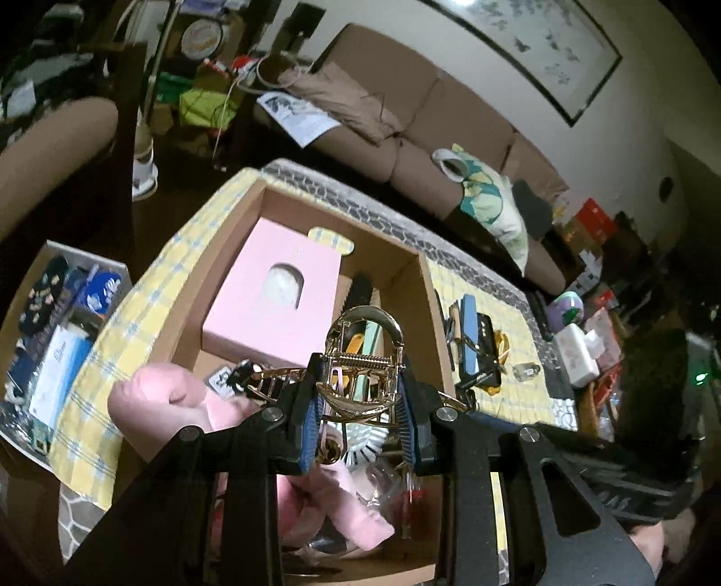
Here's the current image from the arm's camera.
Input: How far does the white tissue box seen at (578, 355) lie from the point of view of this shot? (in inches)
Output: 22.0 in
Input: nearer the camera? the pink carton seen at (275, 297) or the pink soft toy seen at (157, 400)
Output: the pink soft toy
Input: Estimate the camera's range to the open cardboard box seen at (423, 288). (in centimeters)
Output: 31.7 cm
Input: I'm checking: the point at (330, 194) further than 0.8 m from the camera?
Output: no
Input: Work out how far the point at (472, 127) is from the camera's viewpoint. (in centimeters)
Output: 132.8 cm
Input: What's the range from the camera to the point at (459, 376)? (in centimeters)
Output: 38.9 cm
